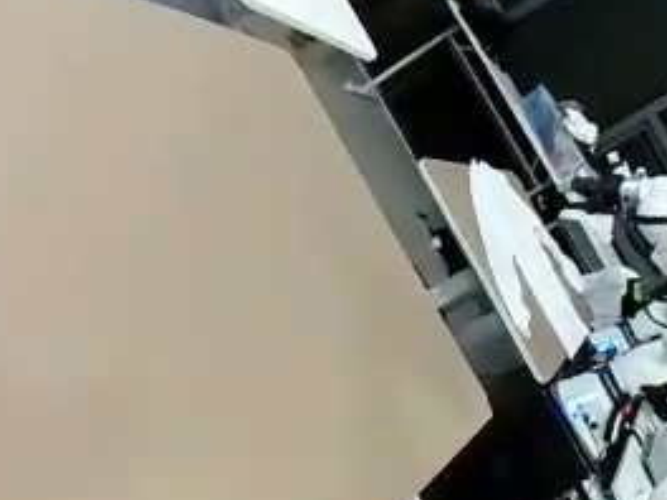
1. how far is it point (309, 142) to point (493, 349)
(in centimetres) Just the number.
130.1
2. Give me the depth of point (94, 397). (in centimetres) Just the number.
56.4
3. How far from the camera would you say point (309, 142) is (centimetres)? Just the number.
116.8
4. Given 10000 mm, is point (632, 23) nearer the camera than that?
Yep.
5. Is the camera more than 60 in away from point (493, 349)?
Yep.
